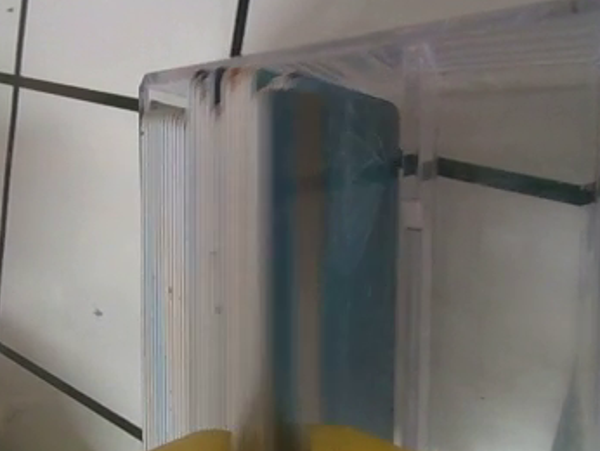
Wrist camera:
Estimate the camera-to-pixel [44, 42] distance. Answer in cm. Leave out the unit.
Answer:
22.7
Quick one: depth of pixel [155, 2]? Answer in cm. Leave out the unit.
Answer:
19.6
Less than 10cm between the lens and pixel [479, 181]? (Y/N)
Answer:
N
